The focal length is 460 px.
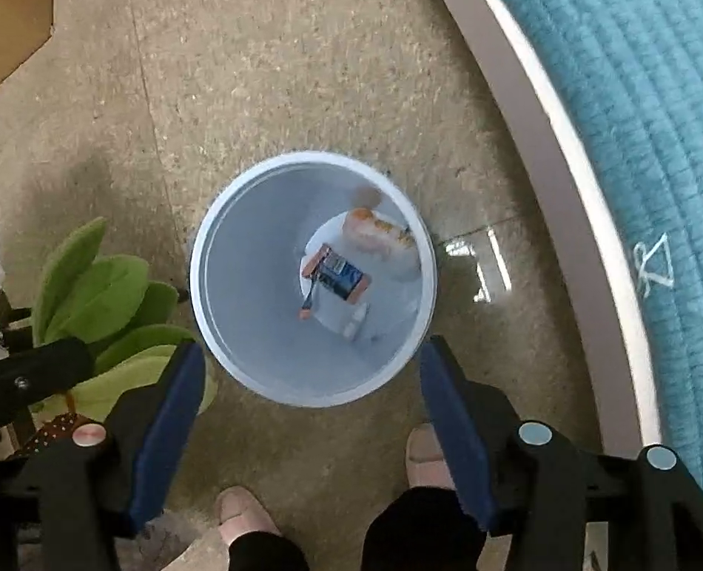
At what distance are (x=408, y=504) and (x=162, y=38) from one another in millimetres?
937

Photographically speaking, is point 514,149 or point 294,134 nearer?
point 514,149

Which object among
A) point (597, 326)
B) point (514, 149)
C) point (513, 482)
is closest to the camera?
point (513, 482)

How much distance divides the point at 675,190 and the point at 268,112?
2.119ft

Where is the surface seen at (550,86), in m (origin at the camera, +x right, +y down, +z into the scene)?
(0.123, -0.116, 0.238)

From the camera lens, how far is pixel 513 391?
0.638 meters

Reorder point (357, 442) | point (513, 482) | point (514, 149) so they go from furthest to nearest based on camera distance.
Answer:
1. point (357, 442)
2. point (514, 149)
3. point (513, 482)

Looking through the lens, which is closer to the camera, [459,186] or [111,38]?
[459,186]

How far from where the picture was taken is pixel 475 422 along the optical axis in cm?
8.6

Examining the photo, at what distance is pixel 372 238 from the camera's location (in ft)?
2.128

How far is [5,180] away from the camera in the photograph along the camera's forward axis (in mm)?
892

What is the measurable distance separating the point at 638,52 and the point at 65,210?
1002 mm

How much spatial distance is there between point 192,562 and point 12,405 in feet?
2.962

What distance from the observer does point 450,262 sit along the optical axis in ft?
2.140

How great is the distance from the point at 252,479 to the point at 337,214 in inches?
19.01

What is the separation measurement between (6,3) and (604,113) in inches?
46.89

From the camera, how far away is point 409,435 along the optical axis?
679 mm

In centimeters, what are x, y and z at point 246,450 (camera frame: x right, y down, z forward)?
(-17.7, 29.2, 74.4)

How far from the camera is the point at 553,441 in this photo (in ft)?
0.256

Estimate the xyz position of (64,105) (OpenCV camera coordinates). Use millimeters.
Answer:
(-650, -396, 828)

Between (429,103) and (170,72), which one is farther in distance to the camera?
(170,72)

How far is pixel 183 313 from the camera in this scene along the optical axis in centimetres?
75.7

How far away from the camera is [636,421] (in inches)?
9.52
